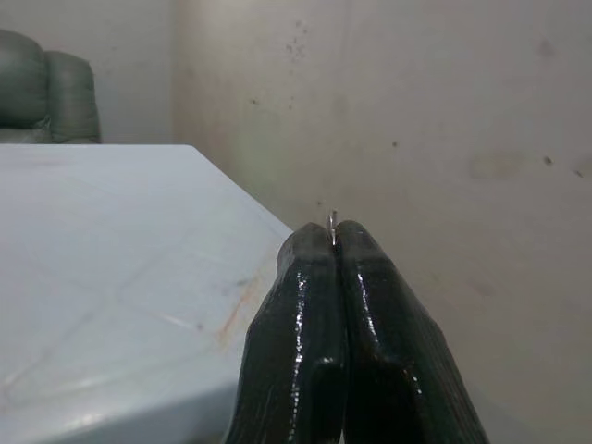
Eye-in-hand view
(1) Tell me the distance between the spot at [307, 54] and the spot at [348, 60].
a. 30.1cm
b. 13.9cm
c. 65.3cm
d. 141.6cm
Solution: b
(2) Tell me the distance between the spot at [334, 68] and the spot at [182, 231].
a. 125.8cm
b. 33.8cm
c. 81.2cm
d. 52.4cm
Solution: d
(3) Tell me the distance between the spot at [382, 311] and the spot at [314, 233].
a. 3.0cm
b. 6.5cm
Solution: a
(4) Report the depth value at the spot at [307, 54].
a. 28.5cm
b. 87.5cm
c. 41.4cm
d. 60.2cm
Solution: b
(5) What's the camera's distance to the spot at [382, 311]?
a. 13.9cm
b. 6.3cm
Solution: b
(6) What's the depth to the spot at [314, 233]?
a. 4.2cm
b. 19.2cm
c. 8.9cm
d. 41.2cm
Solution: c
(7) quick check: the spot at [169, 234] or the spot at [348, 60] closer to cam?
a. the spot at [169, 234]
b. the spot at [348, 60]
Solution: a
